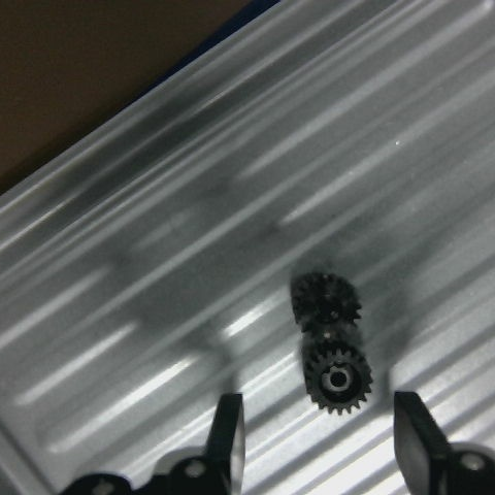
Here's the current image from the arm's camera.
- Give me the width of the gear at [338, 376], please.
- Maybe 2.1 centimeters.
